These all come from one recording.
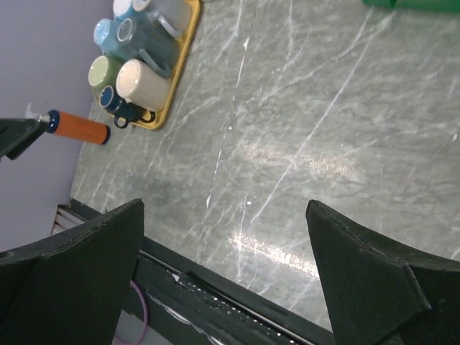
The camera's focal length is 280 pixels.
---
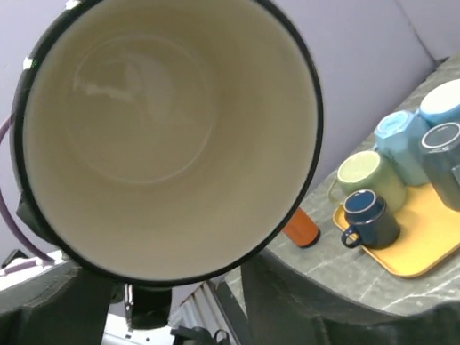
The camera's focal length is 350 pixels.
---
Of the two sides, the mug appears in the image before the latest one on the left.
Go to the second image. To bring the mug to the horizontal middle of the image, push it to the left.
